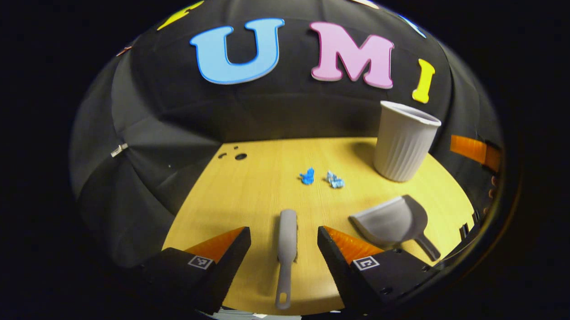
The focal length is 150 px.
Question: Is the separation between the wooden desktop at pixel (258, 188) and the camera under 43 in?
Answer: Yes.

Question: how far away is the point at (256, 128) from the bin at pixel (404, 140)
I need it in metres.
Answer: 0.547 m.

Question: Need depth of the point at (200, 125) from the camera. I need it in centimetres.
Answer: 54.3 cm.

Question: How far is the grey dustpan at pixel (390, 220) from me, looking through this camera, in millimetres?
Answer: 259 mm.

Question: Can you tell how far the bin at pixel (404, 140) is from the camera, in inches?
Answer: 11.8 in.

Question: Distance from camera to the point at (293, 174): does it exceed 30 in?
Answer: No.

